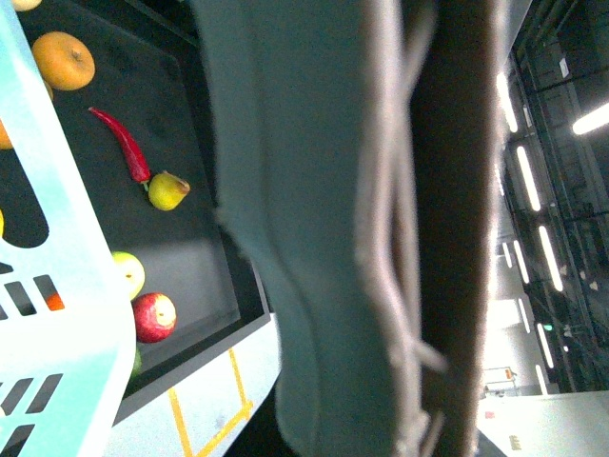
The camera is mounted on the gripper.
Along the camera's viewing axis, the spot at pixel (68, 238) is 8.1 in out.
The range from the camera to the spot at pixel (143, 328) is 22.9 in.
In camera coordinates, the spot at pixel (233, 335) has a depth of 31.0 in.
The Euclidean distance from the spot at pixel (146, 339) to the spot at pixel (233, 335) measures 8.9 in.
